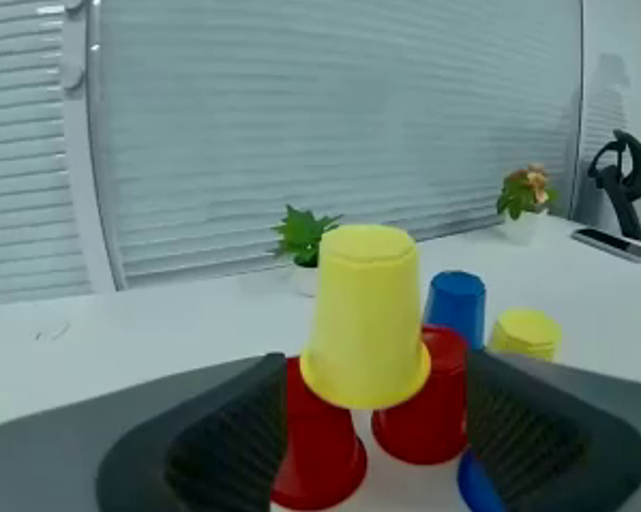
(1) How much farther from the camera is the surface at (528, 256) than the yellow cup at (367, 313)?
(a) 15.7 cm (b) 3.3 cm (c) 7.2 cm (d) 34.3 cm
Solution: d
(2) Depth estimate for the surface at (314, 5), please.
(a) 14.5 cm (b) 38.7 cm (c) 23.7 cm (d) 63.2 cm
Solution: b
(3) From this vantage point, how far off is the surface at (311, 305)?
(a) 154.0 cm (b) 40.2 cm (c) 78.6 cm
Solution: b
(4) Looking at this photo, what's the depth of the surface at (440, 99)?
(a) 50.4 cm (b) 26.0 cm (c) 97.6 cm
Solution: a
